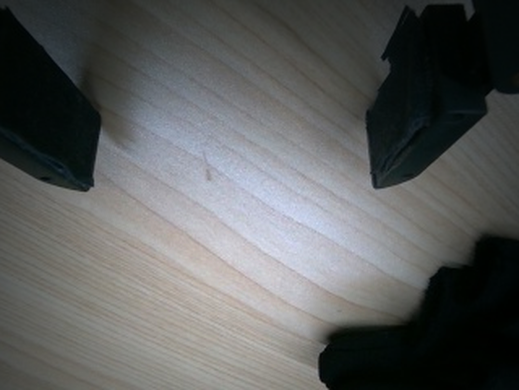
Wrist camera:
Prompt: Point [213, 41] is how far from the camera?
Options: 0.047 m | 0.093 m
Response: 0.093 m

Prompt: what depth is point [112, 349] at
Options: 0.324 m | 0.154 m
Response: 0.154 m

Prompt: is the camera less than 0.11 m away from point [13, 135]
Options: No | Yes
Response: Yes

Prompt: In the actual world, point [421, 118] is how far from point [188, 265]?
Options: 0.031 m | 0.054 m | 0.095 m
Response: 0.095 m

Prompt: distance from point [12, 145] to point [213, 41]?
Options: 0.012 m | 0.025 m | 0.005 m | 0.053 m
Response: 0.053 m

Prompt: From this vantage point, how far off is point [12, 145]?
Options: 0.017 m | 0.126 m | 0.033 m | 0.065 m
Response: 0.065 m

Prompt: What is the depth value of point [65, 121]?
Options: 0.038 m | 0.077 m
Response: 0.077 m

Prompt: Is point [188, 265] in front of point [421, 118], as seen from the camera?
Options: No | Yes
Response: No

